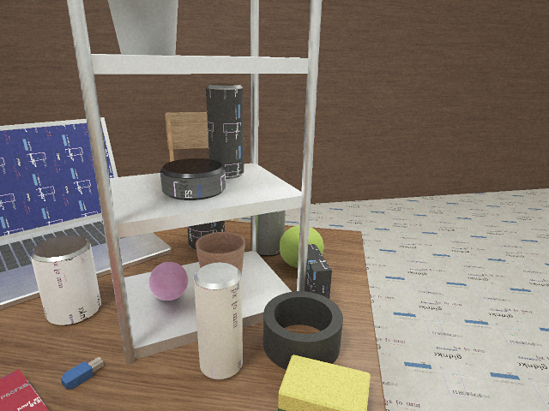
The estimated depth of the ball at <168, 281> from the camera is 0.539 m.
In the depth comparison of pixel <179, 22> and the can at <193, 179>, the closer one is the can at <193, 179>.
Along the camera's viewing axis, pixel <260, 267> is 0.662 m out.
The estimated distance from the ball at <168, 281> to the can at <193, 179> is 0.165 m.
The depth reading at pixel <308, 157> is 0.484 m.
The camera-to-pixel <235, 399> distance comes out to 0.428 m.
